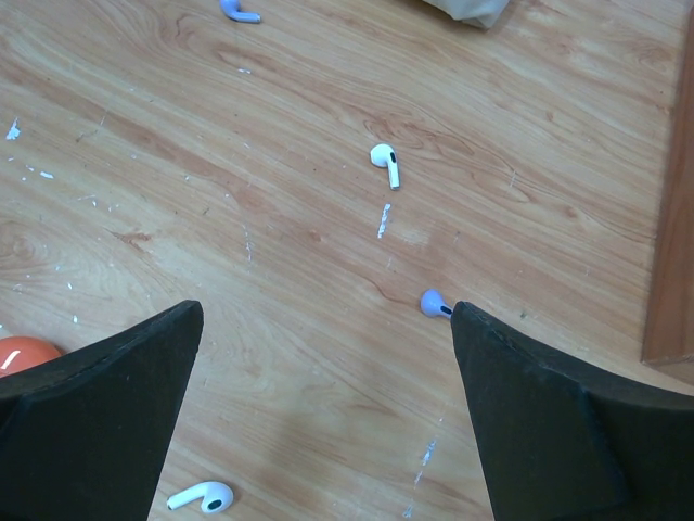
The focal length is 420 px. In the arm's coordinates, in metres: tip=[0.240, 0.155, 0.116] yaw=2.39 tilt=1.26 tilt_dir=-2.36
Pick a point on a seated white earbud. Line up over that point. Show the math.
Seated white earbud: at (218, 496)
Spot straight below the gripper: (313, 360)
Error right in the image ~ -0.045 m
Error up in the image ~ -0.069 m
Image right, in the arm's axes = (cos(yaw), sin(yaw)) = (cos(2.39), sin(2.39)) = (-0.731, 0.683)
Image up, in the arm's axes = (-sin(yaw), cos(yaw)) = (-0.683, -0.731)
Move = error right * image right + error up * image up = -0.045 * (-0.731, 0.683) + (-0.069) * (-0.683, -0.731) = (0.080, 0.020) m
Goal = tip + move = (0.240, 0.155) + (0.080, 0.020) = (0.320, 0.175) m
Distance to move = sqrt(0.080**2 + 0.020**2) = 0.082 m
Lined up to begin with (within 0.02 m)? 0.082 >= 0.02, so no
